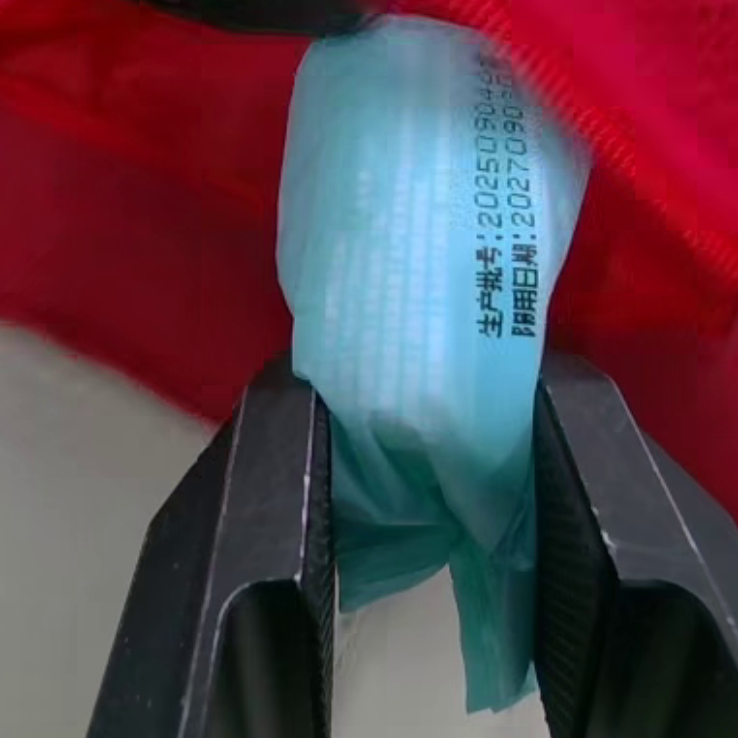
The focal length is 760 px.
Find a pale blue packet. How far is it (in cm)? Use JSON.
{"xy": [432, 245], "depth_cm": 7.4}
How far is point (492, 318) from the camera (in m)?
0.071
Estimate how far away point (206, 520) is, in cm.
6.3
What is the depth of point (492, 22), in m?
0.084
